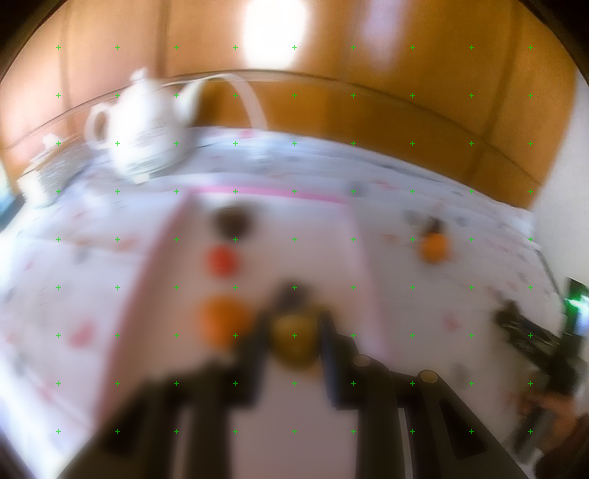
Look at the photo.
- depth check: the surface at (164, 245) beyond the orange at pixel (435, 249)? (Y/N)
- N
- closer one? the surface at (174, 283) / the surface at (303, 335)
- the surface at (303, 335)
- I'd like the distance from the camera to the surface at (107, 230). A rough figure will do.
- 22 cm
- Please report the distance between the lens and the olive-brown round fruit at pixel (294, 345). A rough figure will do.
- 9 cm
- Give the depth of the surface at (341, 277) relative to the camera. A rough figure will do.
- 21 cm
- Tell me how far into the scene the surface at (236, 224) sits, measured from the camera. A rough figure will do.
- 22 cm
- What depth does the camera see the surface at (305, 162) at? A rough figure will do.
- 38 cm
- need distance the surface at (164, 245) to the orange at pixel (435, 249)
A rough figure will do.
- 30 cm
